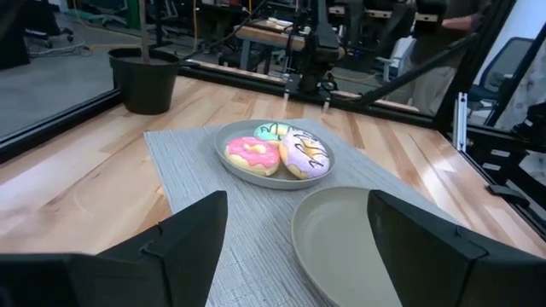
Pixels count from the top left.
Question: Check the photo: how much farther is pixel (58,65) than pixel (508,223)? Use meters.
Answer: Roughly 2.720 metres

Question: How far off is pixel (413,255) from whoever took this picture? Use meters.
Answer: Roughly 0.076 metres

Question: Pick the farther one: pixel (24,83) or pixel (283,130).
Answer: Pixel (24,83)

Question: what is distance of pixel (18,63) to the camera
Use meters.
Answer: Roughly 2.914 metres

Question: distance camera pixel (418,163)
Use meters.
Answer: Roughly 0.538 metres

